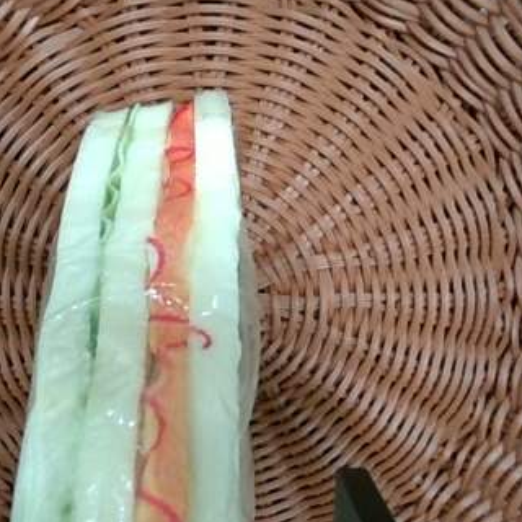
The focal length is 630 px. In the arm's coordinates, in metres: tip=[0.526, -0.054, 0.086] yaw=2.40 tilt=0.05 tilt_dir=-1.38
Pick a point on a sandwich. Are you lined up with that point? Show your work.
Sandwich: pixel (144, 418)
Going straight down, the gripper lands at: (159, 480)
Gap right in the image ≈ 0.000 m
Gap up in the image ≈ 0.024 m
Image right, in the arm's axes = (cos(yaw), sin(yaw)) = (cos(2.40), sin(2.40)) = (-0.737, 0.675)
Image up, in the arm's axes = (-sin(yaw), cos(yaw)) = (-0.675, -0.737)
Move = gap right * image right + gap up * image up = 0.000 * (-0.737, 0.675) + 0.024 * (-0.675, -0.737) = (-0.016, -0.018) m
Target = tip + move = (0.526, -0.054) + (-0.016, -0.018) = (0.510, -0.072) m
Length of the move = sqrt((-0.016)^2 + (-0.018)^2) = 0.024 m
Lined up (within 0.02 m)? 0.024 >= 0.02, so no
